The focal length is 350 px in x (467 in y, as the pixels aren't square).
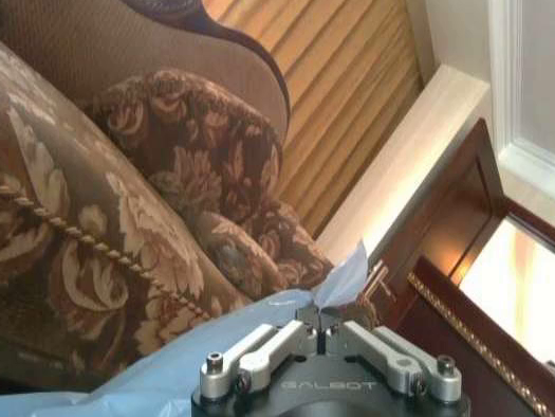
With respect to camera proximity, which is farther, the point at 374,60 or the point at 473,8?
the point at 374,60

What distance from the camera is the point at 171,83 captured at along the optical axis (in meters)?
1.221

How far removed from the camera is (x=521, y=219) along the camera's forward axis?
2.733 metres

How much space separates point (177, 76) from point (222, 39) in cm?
44.3

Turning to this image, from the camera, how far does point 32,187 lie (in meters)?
0.527

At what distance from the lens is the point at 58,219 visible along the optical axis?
0.552 meters

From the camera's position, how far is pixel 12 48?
3.501 ft

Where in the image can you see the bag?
(344, 285)

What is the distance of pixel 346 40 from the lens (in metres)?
2.678

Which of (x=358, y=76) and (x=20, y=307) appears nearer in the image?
(x=20, y=307)

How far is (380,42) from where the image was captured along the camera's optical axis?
2847mm

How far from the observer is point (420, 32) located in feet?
9.580

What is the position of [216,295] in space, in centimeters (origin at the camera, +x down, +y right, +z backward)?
(15.8, -14.6, -84.6)

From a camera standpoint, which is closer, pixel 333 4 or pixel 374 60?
pixel 333 4

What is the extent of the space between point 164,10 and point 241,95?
1.413 ft

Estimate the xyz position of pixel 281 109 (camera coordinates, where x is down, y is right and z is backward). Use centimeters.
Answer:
(-41.8, 2.8, -193.6)

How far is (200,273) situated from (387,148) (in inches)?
87.24

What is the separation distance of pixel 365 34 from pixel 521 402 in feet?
8.604
